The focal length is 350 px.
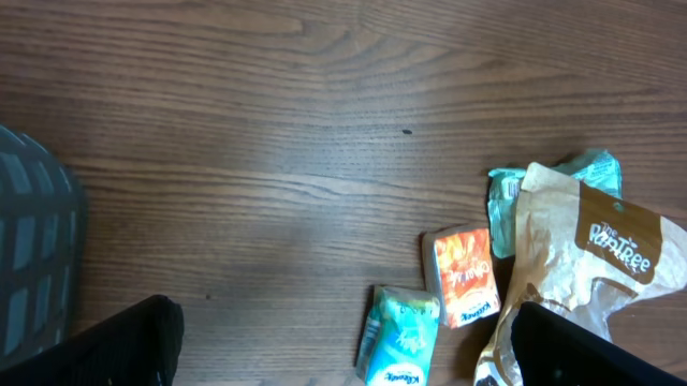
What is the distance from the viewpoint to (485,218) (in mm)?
311

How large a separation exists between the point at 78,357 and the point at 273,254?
0.680 ft

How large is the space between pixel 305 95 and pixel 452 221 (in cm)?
16.3

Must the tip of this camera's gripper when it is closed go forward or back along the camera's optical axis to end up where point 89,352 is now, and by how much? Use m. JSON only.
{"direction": "back", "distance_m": 0.030}

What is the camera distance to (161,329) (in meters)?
0.090

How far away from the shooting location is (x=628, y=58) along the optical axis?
1.141 feet

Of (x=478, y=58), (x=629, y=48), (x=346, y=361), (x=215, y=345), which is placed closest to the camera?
(x=215, y=345)

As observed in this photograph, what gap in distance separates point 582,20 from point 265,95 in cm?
31.3

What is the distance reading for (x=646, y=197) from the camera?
13.95 inches

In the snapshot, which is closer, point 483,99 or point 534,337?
point 534,337

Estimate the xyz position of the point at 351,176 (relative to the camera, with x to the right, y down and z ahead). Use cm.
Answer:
(0.5, -1.4, 28.3)

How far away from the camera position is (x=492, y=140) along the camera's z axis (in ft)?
1.024

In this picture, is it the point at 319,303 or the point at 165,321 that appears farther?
the point at 319,303

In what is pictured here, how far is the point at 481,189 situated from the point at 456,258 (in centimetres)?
7.3

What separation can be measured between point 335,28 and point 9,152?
0.221 metres

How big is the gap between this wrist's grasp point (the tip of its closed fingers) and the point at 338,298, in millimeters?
193

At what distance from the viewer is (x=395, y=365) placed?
25.7 cm

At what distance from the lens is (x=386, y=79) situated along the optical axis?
289 mm

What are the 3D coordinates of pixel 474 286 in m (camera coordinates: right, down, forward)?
(0.105, 0.075, 0.281)

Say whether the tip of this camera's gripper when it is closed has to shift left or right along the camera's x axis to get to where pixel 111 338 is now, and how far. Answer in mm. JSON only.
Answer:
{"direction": "left", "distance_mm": 47}

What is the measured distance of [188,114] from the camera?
0.254m

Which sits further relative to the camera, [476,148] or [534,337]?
[476,148]

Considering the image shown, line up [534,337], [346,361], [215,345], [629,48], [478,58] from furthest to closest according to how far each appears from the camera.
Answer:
[629,48]
[478,58]
[346,361]
[215,345]
[534,337]

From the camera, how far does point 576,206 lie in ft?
0.902

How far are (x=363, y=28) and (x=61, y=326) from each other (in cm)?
29.0

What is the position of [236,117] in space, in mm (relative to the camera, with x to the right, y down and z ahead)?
(-82, -58, 262)

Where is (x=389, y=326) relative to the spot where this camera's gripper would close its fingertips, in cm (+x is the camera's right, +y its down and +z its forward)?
(3.4, 6.4, 16.2)
